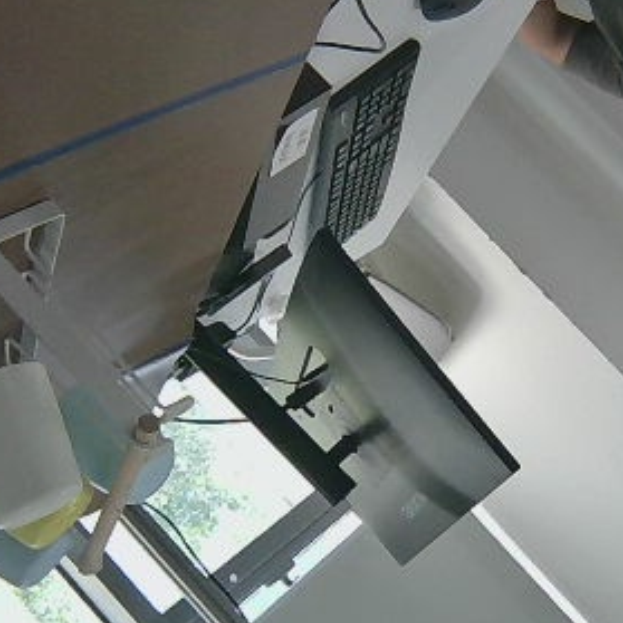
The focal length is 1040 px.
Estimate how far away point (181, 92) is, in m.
0.705
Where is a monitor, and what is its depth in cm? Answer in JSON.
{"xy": [365, 411], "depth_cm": 120.1}
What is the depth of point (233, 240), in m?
1.144
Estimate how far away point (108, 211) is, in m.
0.763
